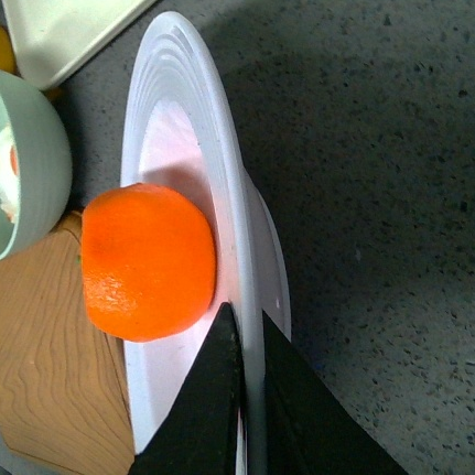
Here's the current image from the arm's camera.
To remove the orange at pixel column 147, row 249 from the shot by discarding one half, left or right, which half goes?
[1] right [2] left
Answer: [2]
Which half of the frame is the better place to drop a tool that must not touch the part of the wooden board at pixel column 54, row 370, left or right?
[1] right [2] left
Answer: [1]
